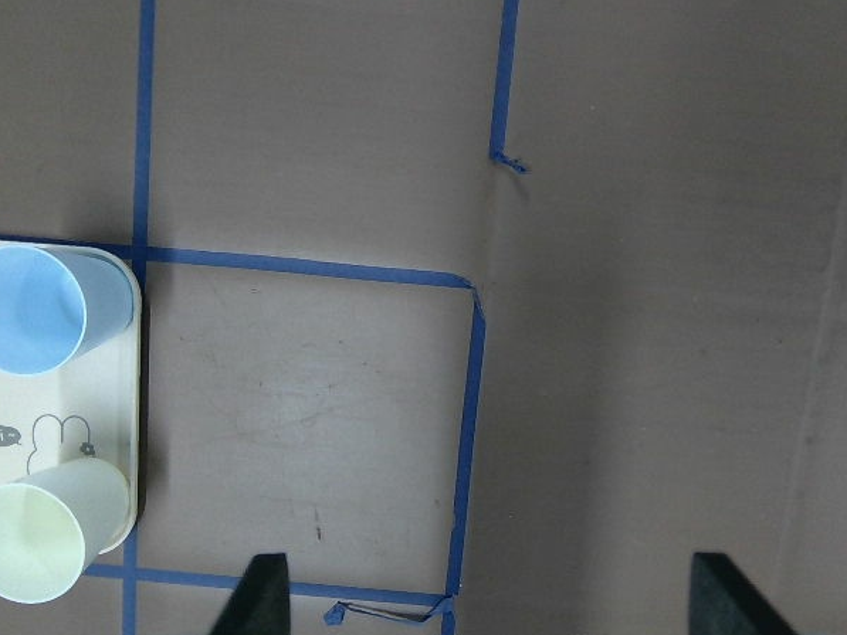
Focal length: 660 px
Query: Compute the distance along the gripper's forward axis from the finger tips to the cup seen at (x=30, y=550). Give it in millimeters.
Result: 265
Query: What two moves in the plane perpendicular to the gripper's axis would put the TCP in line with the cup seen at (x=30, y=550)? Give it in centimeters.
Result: left by 29.2, down by 12.1
